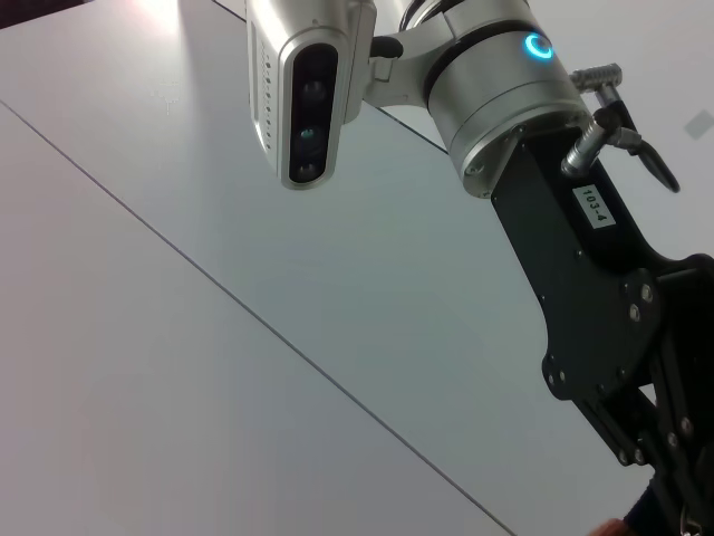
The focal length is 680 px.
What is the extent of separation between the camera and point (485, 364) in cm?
68.9

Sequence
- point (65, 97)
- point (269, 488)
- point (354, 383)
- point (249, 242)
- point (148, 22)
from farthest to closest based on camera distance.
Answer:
point (148, 22) → point (65, 97) → point (249, 242) → point (354, 383) → point (269, 488)

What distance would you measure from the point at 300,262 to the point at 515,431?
28.6 cm

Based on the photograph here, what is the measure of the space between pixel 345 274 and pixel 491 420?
0.221m

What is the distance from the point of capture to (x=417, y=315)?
28.42 inches

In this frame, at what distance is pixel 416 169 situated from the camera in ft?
2.938

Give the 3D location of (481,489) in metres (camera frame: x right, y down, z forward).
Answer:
(0.115, 0.190, 0.594)

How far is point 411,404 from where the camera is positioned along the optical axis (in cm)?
64.3

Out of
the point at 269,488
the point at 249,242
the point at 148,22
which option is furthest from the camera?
the point at 148,22

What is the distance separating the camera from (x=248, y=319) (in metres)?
0.684

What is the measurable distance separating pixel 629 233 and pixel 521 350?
44.2 cm

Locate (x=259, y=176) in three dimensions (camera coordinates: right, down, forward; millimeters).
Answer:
(-111, -116, 841)

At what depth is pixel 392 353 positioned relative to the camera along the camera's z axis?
2.237 ft

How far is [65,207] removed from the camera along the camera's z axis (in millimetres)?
754

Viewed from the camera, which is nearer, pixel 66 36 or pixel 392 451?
pixel 392 451

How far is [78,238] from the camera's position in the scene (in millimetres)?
726

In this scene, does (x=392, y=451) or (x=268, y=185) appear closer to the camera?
(x=392, y=451)

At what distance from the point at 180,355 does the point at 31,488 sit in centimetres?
16.5

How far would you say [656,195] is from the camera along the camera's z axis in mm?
768

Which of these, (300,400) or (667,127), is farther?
(667,127)

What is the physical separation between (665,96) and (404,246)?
1.039 ft

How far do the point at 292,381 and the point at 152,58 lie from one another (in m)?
0.581

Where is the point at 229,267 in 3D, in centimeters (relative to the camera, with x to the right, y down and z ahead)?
(-12.9, -0.4, 73.0)
